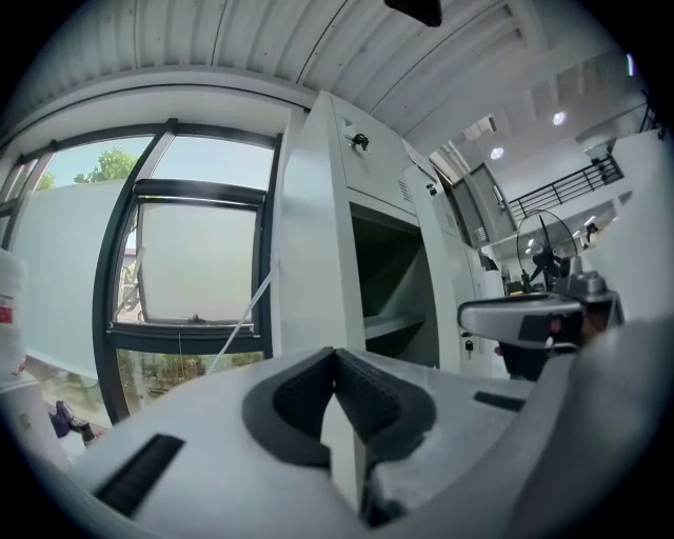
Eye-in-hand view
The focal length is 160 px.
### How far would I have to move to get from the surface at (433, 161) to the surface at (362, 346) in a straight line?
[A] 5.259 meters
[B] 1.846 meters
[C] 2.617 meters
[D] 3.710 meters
[A] 5.259 meters

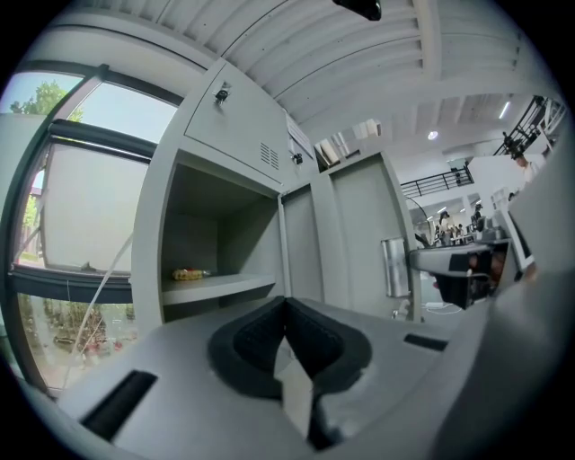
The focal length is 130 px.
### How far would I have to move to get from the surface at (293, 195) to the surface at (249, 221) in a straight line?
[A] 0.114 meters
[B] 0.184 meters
[B] 0.184 meters

